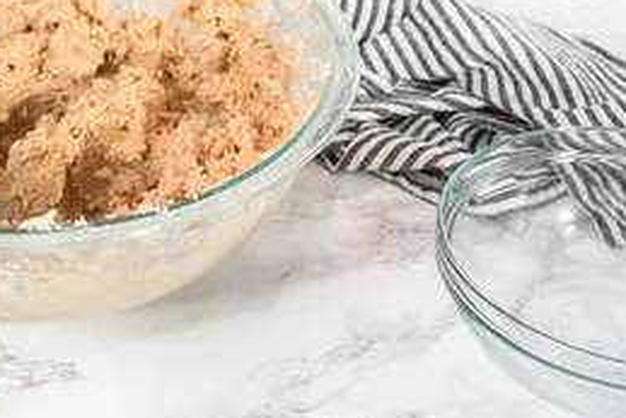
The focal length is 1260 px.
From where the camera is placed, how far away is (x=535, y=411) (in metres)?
0.60

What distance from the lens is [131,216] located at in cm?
53

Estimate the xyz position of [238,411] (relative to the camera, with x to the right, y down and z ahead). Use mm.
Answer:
(-35, 94, 590)

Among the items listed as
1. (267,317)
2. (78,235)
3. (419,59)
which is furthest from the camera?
(419,59)

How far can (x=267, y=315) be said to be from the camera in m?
0.64

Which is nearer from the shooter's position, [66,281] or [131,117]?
[66,281]

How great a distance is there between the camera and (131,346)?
24.4 inches

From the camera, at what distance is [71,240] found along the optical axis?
1.74ft

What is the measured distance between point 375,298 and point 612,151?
17 centimetres

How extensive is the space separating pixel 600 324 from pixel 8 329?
11.8 inches

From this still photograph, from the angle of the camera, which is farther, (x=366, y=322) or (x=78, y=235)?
(x=366, y=322)

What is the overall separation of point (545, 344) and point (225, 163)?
18 cm

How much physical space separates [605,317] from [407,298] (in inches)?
4.0

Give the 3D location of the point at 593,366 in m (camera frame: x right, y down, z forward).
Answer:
(0.13, 0.07, 0.58)

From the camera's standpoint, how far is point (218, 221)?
1.88 ft

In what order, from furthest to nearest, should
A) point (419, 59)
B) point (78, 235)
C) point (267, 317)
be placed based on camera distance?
point (419, 59) → point (267, 317) → point (78, 235)

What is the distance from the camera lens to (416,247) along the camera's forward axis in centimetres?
70

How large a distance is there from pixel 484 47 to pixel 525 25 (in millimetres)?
56

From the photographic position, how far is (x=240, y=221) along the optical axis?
59 cm

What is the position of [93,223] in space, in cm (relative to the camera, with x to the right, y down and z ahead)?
(-9, 1, 53)

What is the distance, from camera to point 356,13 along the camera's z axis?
2.69 ft

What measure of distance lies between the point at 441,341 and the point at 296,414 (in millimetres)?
91

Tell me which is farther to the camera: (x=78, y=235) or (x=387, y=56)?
(x=387, y=56)
